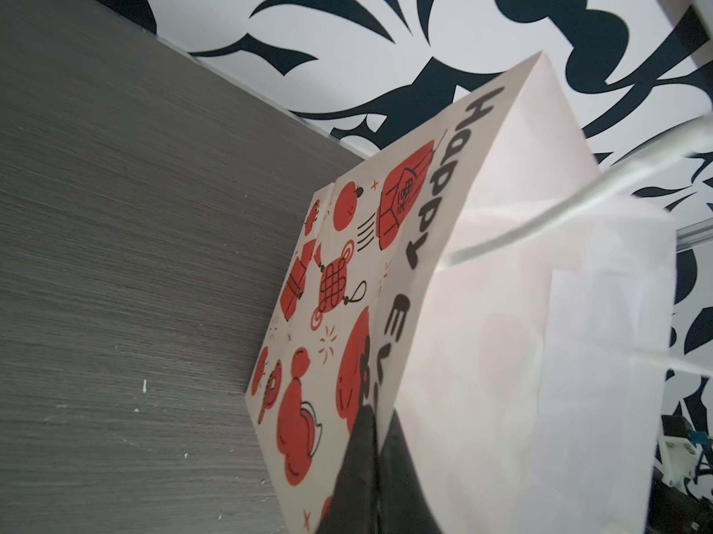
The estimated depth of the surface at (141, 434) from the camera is 26.8 cm.
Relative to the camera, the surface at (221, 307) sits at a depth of 33.0 cm.
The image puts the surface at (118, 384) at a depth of 27.1 cm.
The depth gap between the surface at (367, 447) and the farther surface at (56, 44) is 25.5 cm.
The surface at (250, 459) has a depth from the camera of 30.0 cm.
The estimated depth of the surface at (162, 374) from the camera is 28.8 cm.
